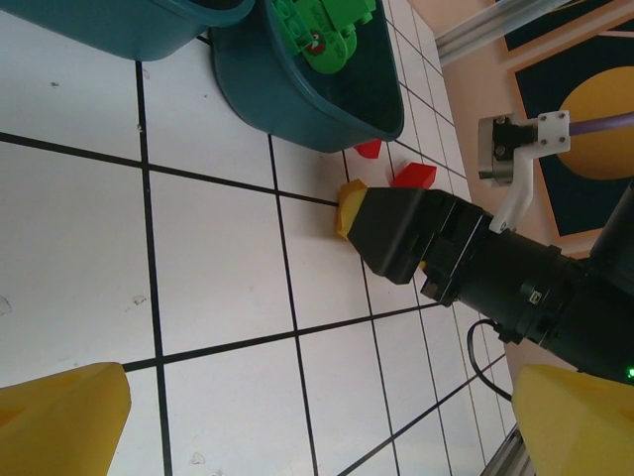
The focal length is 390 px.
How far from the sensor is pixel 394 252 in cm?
24.2

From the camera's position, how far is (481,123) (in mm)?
249

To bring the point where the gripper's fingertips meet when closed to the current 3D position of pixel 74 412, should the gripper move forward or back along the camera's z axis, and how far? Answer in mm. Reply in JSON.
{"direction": "back", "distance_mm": 19}

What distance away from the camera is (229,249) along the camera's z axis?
0.237m

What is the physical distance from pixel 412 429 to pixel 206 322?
0.240m

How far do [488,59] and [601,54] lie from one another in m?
0.175

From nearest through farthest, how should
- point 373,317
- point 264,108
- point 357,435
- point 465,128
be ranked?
1. point 264,108
2. point 357,435
3. point 373,317
4. point 465,128

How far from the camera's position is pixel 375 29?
1.147 feet

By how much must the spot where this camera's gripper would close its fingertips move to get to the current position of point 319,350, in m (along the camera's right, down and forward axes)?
(0.002, 0.044, 0.185)

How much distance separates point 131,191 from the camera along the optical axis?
0.196m

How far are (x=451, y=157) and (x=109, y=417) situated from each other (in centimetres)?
64.1

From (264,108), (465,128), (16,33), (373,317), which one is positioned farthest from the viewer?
(465,128)

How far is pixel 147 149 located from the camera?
20.9 centimetres

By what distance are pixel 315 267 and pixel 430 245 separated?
0.094m

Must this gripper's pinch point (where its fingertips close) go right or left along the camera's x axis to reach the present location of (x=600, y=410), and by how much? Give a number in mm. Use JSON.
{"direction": "right", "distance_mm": 49}

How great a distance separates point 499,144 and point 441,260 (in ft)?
0.269

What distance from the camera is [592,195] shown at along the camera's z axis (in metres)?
0.616

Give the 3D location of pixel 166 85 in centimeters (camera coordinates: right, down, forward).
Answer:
(-8.7, -9.1, 22.8)

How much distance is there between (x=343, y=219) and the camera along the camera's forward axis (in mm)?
275

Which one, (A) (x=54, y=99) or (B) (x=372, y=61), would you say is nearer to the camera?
(A) (x=54, y=99)

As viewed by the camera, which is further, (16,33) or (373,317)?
(373,317)

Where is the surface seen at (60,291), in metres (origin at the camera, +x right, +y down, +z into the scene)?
(-0.106, 0.021, 0.162)

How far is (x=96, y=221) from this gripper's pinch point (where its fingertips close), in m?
0.140

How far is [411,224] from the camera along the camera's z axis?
0.784ft

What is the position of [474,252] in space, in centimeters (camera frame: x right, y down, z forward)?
(9.7, 0.7, 23.9)

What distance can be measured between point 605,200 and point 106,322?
704mm

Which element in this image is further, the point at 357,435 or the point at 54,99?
the point at 357,435
